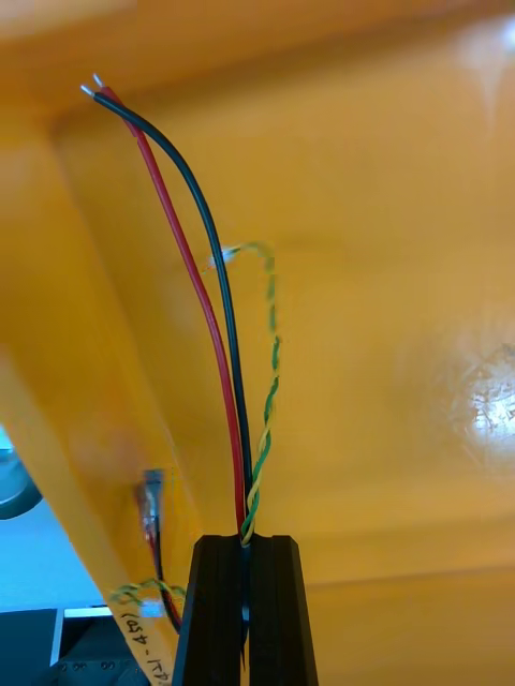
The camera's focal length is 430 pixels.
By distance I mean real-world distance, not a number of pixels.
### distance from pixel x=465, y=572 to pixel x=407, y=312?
6.7 inches.

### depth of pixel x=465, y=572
9.4 inches.

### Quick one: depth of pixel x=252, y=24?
4.9 inches.

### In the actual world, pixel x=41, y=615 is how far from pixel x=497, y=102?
28.4 inches.

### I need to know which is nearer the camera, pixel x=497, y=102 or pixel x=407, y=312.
Pixel x=497, y=102.

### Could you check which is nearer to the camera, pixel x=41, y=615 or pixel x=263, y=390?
Pixel x=263, y=390.

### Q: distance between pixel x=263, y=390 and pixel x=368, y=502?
3.4 inches.

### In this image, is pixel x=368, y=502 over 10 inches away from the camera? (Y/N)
N.

